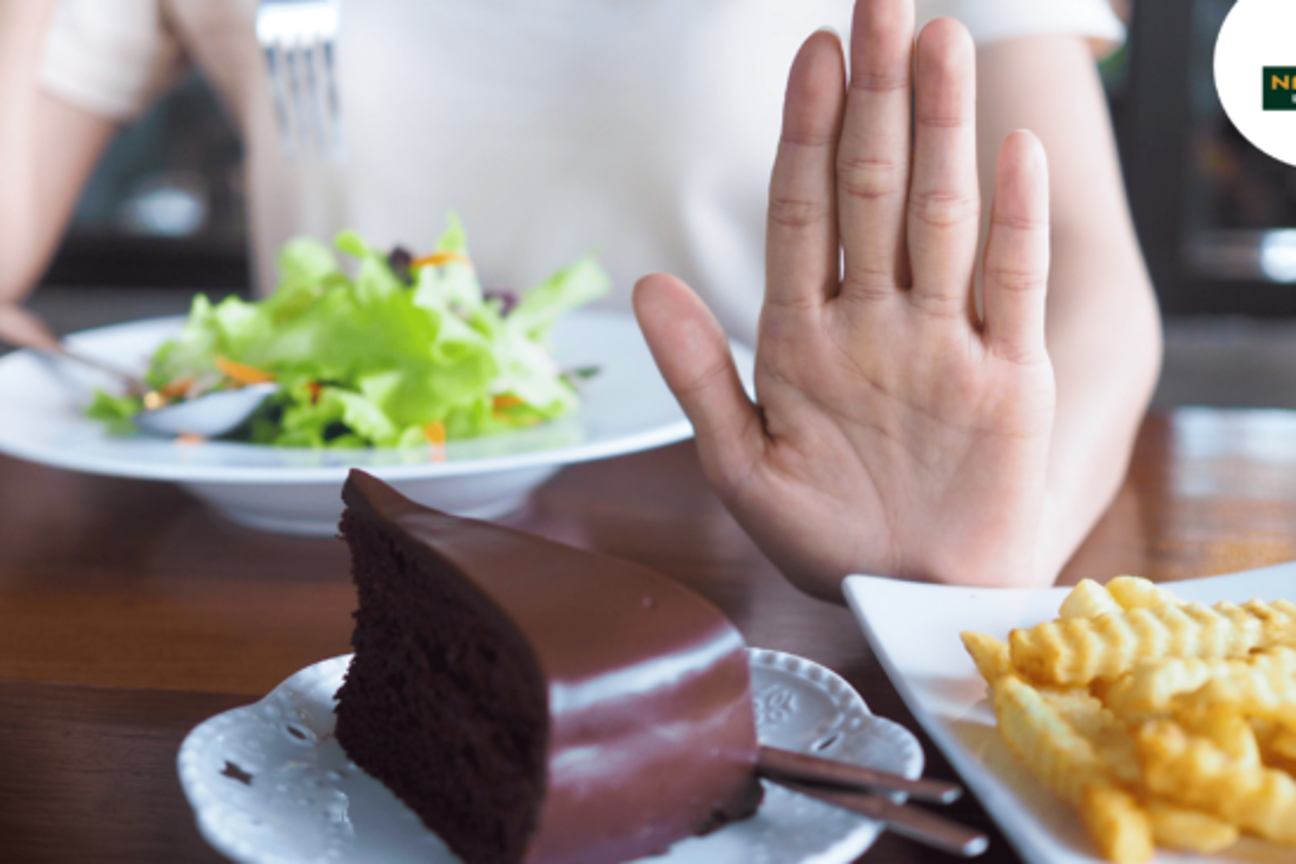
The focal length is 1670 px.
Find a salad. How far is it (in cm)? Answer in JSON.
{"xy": [375, 351], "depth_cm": 61.2}
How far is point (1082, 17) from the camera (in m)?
0.744
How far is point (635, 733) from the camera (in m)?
0.348
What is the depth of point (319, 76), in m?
0.737
